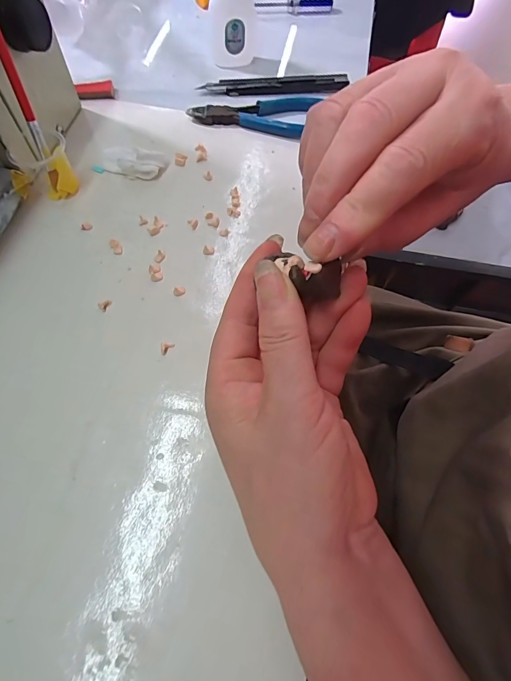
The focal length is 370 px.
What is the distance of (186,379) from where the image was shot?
21.7cm

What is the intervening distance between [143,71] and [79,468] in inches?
14.39

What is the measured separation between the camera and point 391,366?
37.0 centimetres

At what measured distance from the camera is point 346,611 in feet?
0.43

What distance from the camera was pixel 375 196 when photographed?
0.444 feet

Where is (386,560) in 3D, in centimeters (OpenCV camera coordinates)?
(5.6, 9.4, 15.6)

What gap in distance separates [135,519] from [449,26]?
157.0cm

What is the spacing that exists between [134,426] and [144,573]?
7.1cm

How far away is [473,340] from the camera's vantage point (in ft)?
1.25

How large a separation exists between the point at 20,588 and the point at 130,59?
440 mm

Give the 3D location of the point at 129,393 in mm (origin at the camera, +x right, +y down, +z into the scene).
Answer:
(-73, 31, 213)

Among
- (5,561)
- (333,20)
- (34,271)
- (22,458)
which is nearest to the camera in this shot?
(5,561)

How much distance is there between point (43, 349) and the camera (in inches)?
8.86

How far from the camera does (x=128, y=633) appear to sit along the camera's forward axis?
0.16 m

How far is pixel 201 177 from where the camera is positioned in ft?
0.96

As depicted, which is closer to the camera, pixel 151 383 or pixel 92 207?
pixel 151 383

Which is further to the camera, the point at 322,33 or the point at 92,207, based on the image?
the point at 322,33

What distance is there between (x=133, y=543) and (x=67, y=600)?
0.03 m

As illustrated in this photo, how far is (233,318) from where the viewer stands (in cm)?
17.7

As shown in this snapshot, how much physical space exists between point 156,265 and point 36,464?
140 mm

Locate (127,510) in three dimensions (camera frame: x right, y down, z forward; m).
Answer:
(-0.065, 0.086, 0.185)

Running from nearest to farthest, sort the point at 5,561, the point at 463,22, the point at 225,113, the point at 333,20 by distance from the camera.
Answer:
the point at 5,561 → the point at 225,113 → the point at 333,20 → the point at 463,22

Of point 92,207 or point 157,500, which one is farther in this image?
point 92,207
